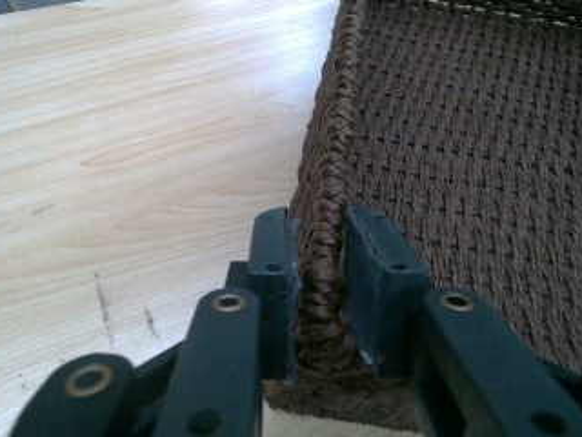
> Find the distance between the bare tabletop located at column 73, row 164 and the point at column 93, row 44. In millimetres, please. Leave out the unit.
123
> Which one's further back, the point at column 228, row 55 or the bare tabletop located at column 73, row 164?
point at column 228, row 55
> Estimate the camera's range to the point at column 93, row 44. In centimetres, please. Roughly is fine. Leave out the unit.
31
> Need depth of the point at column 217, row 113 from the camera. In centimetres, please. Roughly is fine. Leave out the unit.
29
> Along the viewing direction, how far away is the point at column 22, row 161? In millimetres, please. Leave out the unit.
245
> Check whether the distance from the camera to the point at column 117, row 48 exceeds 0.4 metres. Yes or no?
No
